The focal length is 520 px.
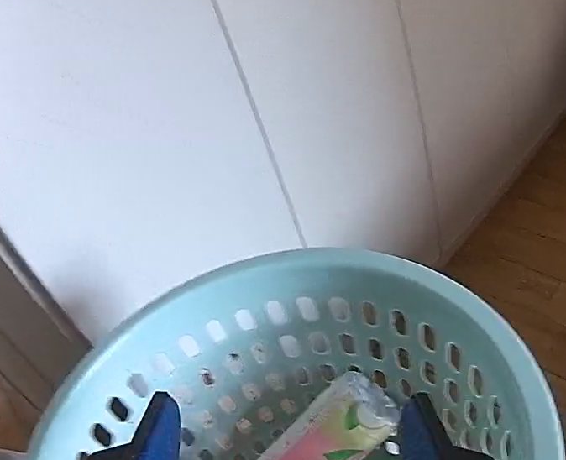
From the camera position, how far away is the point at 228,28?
61.8 centimetres

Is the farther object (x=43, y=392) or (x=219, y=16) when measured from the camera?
(x=43, y=392)

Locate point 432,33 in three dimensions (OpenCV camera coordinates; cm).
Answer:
(28.5, -38.6, 92.1)

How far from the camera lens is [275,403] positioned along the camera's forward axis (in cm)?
36.1

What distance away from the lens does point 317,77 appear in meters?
0.75

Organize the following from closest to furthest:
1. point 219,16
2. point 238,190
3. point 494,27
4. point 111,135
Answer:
point 111,135
point 219,16
point 238,190
point 494,27

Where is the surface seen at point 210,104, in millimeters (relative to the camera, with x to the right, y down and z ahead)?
(-90, -157, 628)

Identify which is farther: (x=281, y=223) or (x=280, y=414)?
(x=281, y=223)

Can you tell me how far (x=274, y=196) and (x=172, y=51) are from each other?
26.7cm

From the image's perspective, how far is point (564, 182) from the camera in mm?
1324

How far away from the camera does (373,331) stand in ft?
1.00

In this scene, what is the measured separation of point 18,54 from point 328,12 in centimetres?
45.9

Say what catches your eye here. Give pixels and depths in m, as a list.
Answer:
- basket (296, 290): 0.307 m

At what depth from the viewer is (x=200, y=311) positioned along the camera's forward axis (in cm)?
31.1

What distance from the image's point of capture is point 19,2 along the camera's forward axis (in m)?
0.42

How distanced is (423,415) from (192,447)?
278mm

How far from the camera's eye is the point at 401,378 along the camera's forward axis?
31.1 cm

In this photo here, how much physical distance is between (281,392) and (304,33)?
0.53m
